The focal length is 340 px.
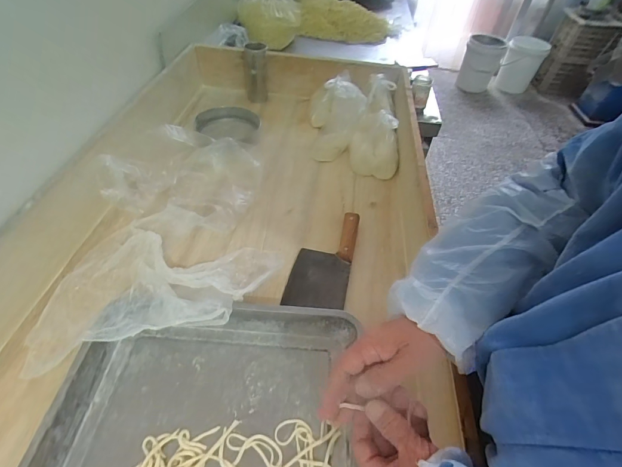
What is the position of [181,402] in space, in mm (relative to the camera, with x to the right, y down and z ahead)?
(-176, 230, 462)

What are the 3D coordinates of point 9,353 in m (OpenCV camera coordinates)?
(-0.444, 0.176, 0.499)

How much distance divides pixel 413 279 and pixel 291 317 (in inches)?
9.60

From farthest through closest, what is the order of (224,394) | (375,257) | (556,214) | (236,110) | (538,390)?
(236,110), (375,257), (224,394), (556,214), (538,390)

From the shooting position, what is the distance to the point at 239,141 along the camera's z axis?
0.766 metres

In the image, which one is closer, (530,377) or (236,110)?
(530,377)

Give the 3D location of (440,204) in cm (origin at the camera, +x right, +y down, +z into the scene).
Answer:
(72.7, -16.3, 190.6)

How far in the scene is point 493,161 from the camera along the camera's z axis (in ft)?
6.932

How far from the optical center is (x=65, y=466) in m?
0.407

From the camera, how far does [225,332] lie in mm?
531

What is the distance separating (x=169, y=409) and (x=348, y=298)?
0.308m

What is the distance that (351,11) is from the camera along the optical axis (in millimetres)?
1441

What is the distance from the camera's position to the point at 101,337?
45.8cm

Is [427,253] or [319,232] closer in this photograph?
[427,253]

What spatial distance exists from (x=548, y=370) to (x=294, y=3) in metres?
1.617

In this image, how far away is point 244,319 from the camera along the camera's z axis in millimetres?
524

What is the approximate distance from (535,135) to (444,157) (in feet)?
2.290

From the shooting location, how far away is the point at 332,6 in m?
1.486

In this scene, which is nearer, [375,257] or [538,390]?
[538,390]

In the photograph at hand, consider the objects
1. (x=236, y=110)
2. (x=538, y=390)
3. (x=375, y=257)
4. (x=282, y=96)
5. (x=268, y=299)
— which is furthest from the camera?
(x=282, y=96)

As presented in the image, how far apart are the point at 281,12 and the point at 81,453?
60.49 inches

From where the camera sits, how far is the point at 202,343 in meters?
0.518

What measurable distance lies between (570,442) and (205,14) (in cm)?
154.5
